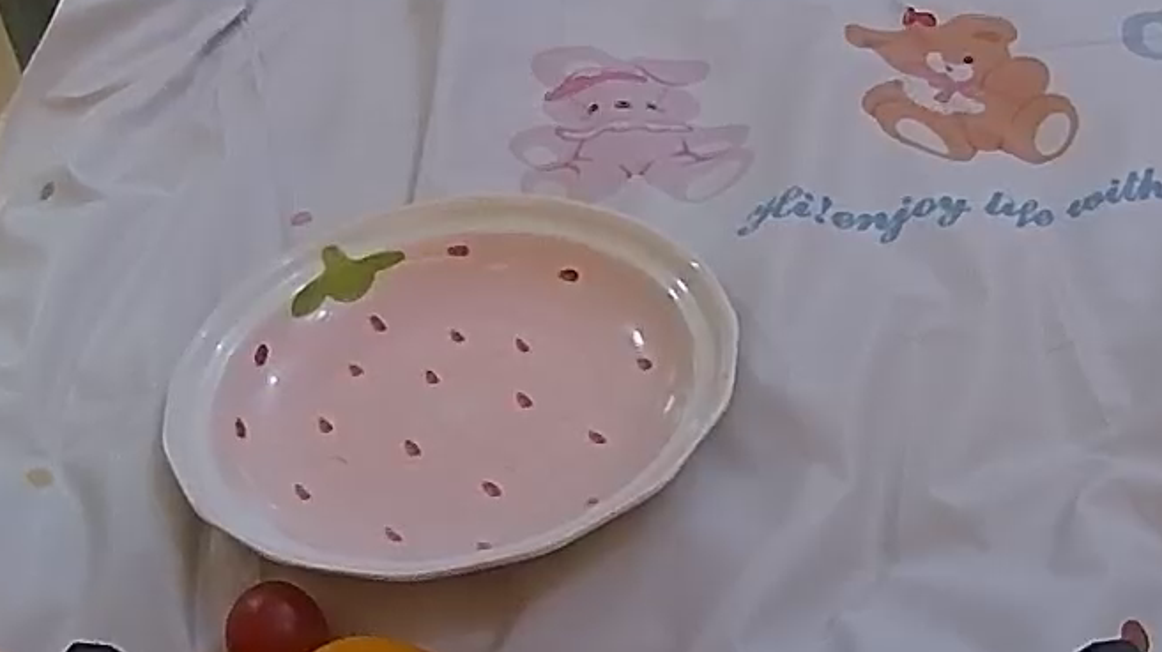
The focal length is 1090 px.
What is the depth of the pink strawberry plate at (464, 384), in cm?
37.4
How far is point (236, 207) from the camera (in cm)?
47.3
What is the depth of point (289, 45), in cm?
60.3
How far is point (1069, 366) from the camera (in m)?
0.358
